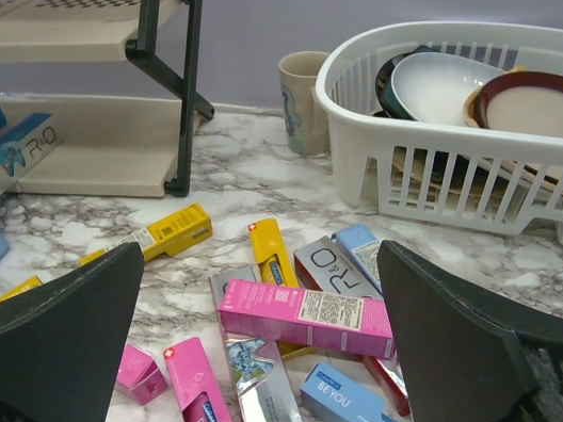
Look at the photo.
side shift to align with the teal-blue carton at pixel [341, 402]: right by 0.06m
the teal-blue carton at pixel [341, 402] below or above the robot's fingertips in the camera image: below
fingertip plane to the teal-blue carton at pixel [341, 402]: 0.01m
